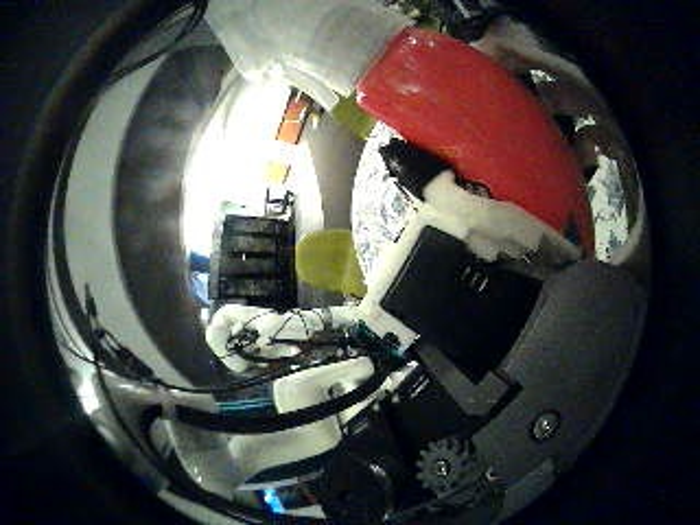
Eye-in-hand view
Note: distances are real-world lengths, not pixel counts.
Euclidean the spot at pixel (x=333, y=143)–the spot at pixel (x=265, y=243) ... 287 centimetres
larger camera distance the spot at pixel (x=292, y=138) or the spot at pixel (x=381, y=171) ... The spot at pixel (x=292, y=138)
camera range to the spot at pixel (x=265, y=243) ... 398 centimetres
